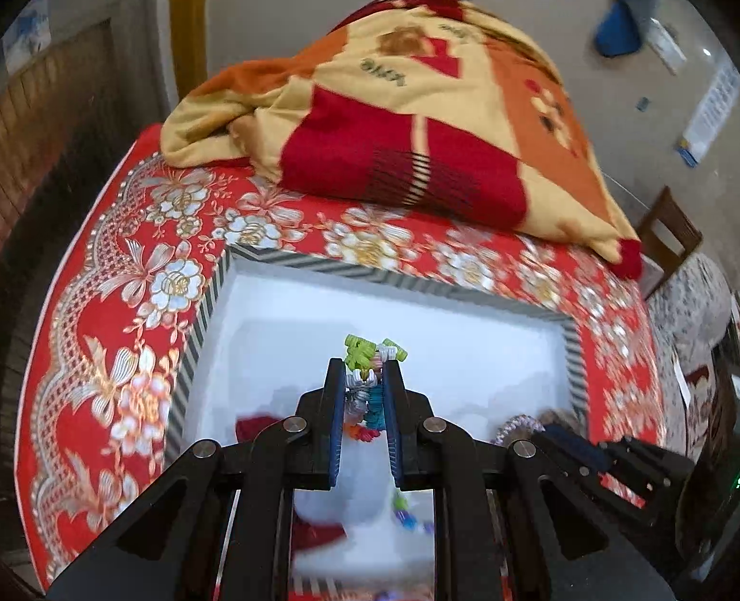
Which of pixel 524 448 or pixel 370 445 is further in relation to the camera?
pixel 370 445

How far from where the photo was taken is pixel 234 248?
0.20 meters

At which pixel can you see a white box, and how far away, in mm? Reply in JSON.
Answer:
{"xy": [250, 293], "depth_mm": 218}

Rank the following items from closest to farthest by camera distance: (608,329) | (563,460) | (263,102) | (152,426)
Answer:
(563,460)
(152,426)
(263,102)
(608,329)

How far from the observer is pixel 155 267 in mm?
209

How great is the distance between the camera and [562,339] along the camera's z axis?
10.23 inches

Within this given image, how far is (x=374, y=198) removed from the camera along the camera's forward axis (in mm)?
283

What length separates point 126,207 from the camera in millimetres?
224

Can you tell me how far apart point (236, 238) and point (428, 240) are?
0.18 m

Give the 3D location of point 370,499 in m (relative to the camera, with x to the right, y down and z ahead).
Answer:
(0.001, 0.138, 0.172)

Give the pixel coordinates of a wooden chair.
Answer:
[669,236]

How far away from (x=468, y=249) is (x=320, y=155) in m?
0.18

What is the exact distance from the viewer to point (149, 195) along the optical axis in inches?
9.31

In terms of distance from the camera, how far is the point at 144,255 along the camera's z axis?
0.21 m

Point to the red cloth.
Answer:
(102, 370)

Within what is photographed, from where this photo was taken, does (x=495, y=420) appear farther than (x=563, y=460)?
Yes

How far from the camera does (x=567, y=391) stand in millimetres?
236

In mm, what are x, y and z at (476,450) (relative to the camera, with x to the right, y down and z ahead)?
(29, 41, 70)

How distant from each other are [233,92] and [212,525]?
1.182 ft

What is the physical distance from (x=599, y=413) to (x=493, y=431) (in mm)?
175
